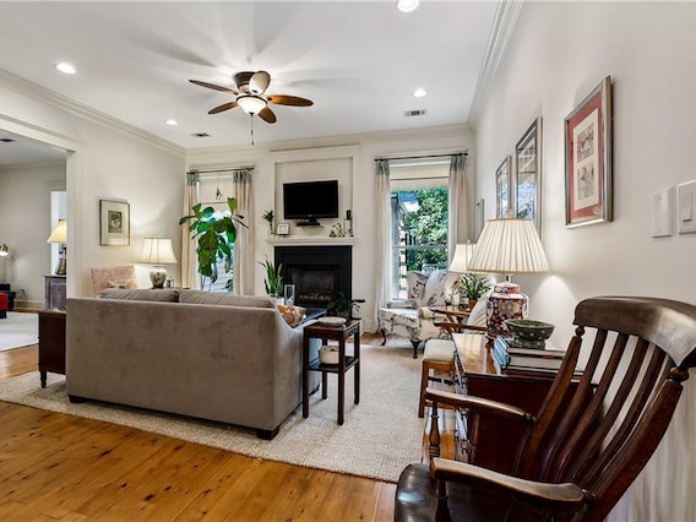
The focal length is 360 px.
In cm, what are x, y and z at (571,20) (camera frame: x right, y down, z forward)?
(98, -106, 163)

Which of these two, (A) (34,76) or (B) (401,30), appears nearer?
(B) (401,30)

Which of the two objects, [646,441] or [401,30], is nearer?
[646,441]

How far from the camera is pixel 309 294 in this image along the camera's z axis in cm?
574

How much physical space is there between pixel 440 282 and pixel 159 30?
3933 mm

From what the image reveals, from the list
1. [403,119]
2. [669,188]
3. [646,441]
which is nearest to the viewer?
[646,441]

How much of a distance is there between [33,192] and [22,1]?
19.0ft

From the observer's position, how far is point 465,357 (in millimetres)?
1632

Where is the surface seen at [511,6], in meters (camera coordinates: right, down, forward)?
(1.11, -1.74, 2.52)

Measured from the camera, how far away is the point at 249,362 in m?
2.24

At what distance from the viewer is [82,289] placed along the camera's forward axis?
4.38 meters

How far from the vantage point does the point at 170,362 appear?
7.84 ft

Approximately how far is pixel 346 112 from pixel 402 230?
194 cm

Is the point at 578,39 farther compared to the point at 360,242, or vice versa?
the point at 360,242

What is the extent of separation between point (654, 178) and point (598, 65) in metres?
0.60

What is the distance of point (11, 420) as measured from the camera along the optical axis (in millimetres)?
2418

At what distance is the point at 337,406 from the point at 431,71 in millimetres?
3264

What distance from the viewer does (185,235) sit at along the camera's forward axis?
615cm

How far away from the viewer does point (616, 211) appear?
1254mm

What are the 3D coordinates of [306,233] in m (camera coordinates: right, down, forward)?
(-0.68, -0.45, 5.83)

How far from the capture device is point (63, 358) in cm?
292

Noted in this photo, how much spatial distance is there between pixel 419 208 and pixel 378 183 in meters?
0.76

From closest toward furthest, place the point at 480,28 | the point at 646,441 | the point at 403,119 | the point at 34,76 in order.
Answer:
the point at 646,441 → the point at 480,28 → the point at 34,76 → the point at 403,119
